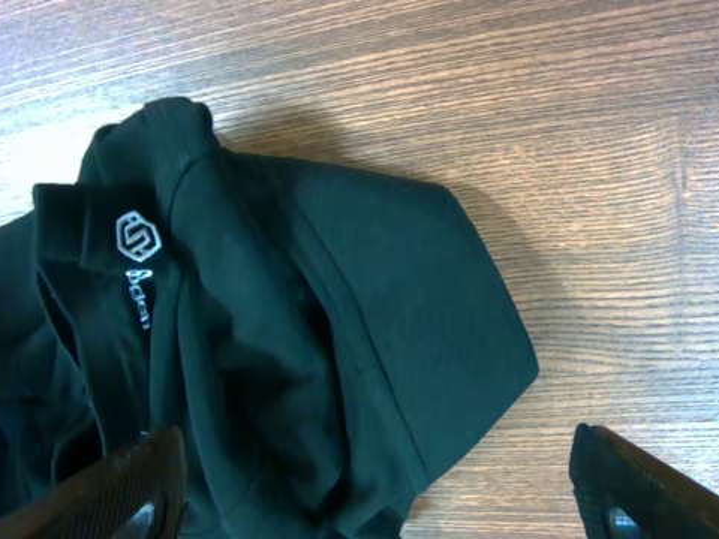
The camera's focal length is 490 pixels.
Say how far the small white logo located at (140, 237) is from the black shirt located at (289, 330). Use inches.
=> 2.7 inches
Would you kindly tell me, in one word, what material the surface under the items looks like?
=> Wood
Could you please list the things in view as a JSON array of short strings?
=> ["dark green fabric item", "white hexagonal logo", "white lettering", "wood-grain surface", "dark gripper fingers"]
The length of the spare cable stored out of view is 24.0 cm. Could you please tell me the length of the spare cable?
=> The spare cable is 24.0 cm long.
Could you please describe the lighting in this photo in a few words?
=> Bright, with soft shadows and some glare
